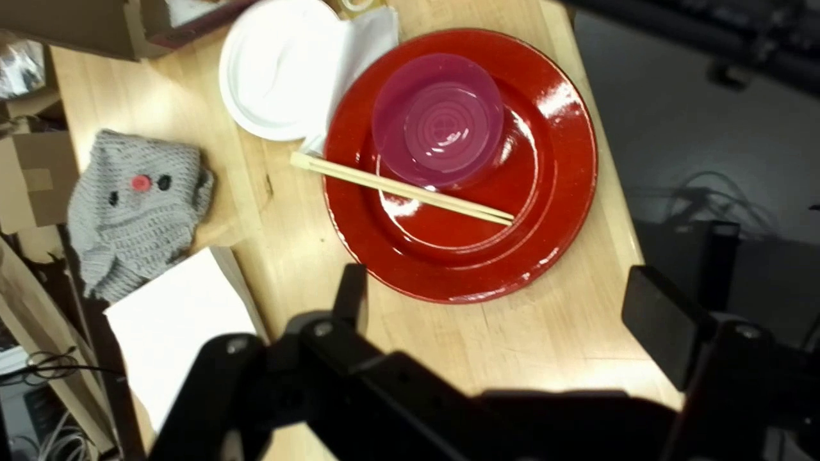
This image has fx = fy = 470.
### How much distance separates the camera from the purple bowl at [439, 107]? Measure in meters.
around 0.454 m

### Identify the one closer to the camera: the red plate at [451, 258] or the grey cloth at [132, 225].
the red plate

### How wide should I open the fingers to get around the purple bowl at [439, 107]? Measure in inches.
around 4.9 in

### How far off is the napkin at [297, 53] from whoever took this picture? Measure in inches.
around 19.2 in

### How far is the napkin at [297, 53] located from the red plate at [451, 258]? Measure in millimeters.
around 264 mm

